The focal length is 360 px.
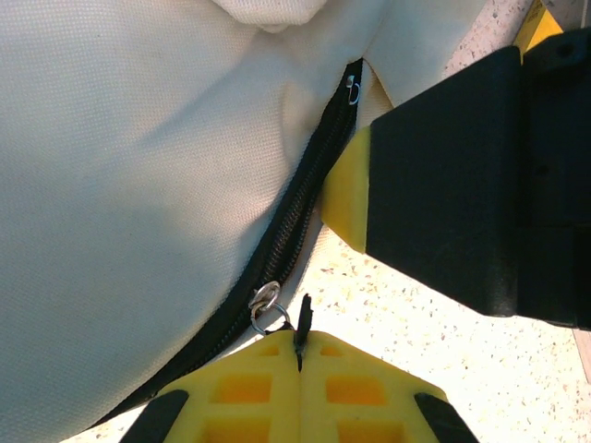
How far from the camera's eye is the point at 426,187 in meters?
0.08

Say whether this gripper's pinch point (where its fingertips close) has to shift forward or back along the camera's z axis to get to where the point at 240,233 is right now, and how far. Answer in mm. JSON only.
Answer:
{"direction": "forward", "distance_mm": 27}

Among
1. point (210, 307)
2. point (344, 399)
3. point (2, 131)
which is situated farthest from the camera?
point (210, 307)

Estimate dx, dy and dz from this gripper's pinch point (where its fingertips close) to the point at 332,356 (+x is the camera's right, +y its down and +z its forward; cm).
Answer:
(0.7, -0.5, -1.6)

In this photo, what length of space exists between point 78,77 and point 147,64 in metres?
0.02

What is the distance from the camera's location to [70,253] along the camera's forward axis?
0.326 ft

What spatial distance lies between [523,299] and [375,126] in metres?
0.05

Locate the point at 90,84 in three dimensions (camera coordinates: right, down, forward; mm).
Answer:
(-57, -38, 99)

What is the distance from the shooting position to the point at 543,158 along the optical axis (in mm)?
75

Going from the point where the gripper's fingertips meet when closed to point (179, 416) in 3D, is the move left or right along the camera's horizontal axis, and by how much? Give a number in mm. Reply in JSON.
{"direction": "left", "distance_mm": 20}

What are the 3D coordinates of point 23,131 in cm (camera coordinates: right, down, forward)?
(-7.2, -2.4, 9.4)

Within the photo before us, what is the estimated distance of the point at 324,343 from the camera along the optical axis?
8.2cm

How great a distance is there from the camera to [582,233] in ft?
0.23

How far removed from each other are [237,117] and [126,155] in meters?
0.04

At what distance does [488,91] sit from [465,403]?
7.51 inches

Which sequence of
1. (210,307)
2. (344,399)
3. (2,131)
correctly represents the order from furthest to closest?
(210,307) → (2,131) → (344,399)

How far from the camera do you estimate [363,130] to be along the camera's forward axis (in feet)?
0.32

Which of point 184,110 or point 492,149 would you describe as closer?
point 492,149

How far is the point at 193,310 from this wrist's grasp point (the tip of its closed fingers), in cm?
4.1

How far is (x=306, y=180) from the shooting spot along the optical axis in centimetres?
12.7

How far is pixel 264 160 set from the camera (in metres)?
0.12

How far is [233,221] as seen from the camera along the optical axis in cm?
11.9

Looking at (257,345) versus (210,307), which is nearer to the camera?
(257,345)

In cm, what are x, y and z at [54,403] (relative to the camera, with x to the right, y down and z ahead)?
(-6.4, 4.9, 9.5)

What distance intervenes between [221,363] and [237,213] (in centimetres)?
5.6

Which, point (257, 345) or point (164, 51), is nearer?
point (257, 345)

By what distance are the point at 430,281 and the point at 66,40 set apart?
11.2 centimetres
